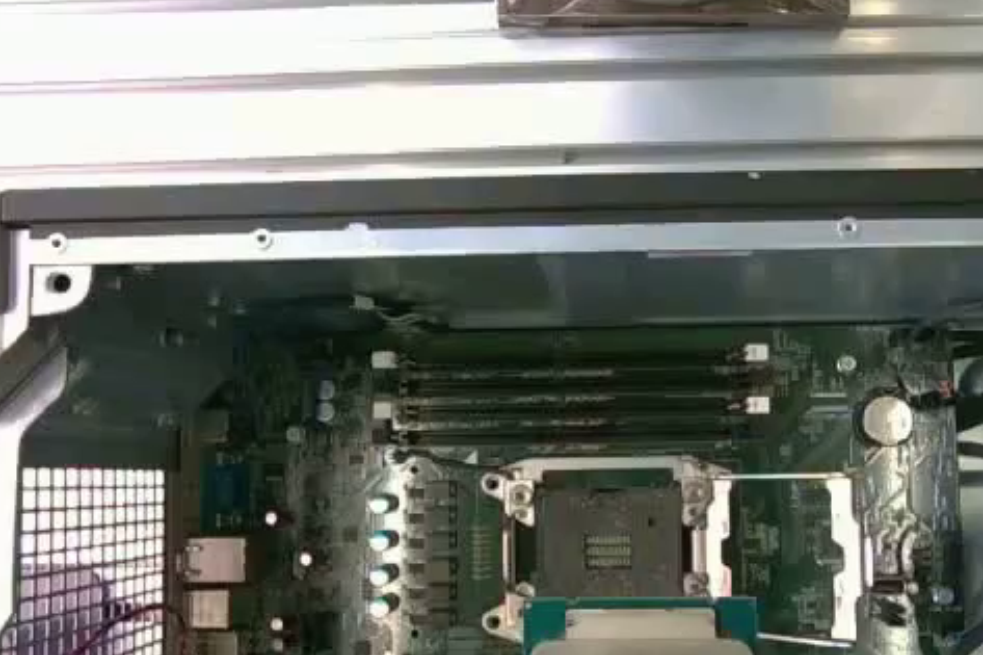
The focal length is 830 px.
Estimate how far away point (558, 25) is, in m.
0.375
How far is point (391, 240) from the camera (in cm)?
19.5
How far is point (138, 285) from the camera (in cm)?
23.7
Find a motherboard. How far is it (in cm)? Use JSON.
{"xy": [406, 481], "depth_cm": 33.8}
